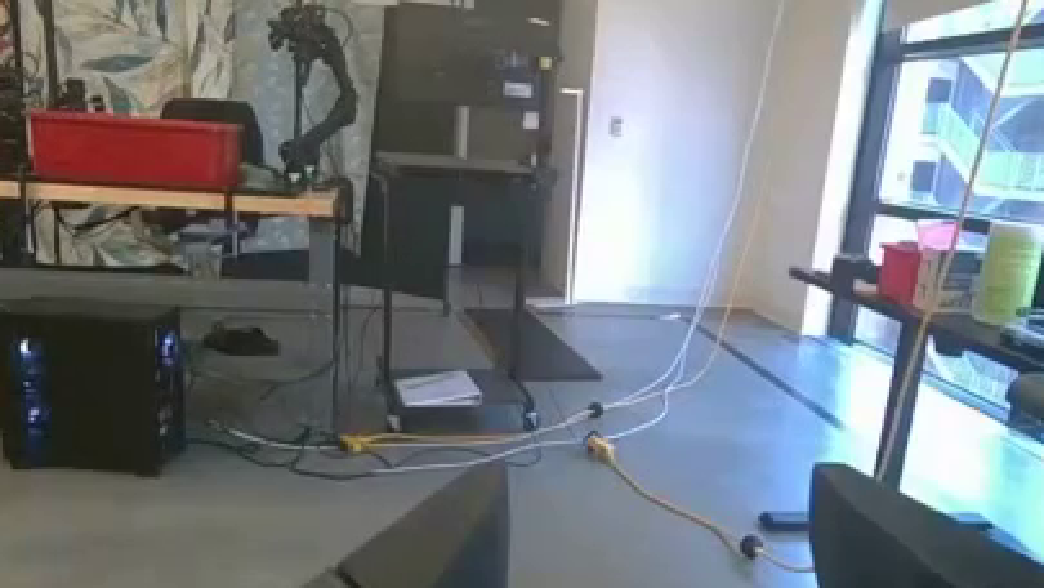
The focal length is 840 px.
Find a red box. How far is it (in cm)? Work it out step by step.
Location: (94, 148)
Opposite edges: (132, 185), (136, 118)
Size in pixels = √((136 - 132)² + (185 - 118)²) = 67 px
Actual size ≈ 20.1 cm
Distance = focal length · actual size / size in pixels = 840 · 20.1 / 67 = 252.0 cm
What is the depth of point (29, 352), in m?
2.441
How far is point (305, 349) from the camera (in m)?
2.914
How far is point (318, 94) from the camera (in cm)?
292.9
